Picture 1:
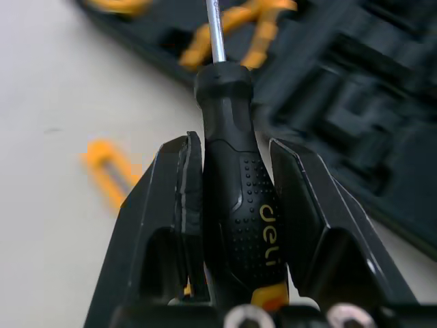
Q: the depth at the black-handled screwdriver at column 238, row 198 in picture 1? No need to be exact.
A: 72mm
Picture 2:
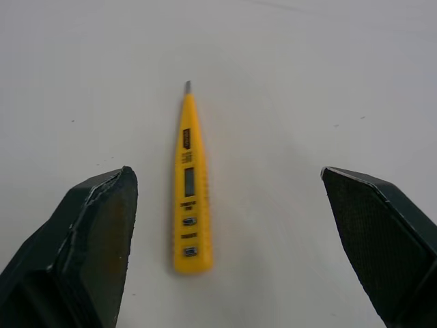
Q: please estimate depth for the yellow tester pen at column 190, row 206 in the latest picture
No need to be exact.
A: 137mm
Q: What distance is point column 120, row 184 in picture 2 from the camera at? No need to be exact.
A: 82mm
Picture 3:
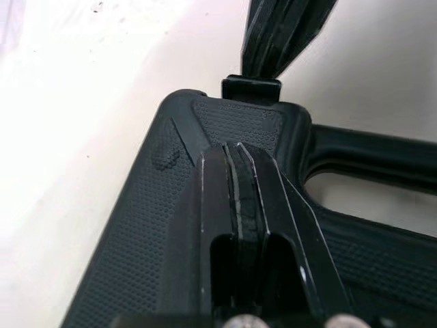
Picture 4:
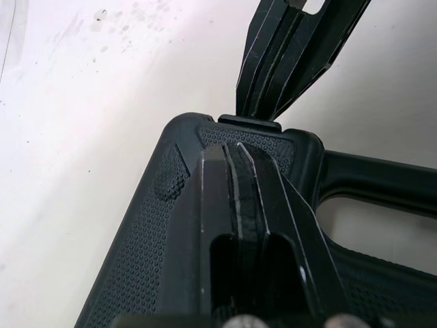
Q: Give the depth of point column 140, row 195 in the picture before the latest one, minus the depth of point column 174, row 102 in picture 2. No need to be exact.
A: -72mm
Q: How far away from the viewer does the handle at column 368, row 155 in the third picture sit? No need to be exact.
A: 105mm
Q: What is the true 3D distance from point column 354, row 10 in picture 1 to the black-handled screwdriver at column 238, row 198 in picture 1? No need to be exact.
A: 244mm
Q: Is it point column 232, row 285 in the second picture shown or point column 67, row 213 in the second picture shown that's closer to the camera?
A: point column 67, row 213 in the second picture shown
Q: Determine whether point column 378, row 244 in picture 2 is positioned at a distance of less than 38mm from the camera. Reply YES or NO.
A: NO
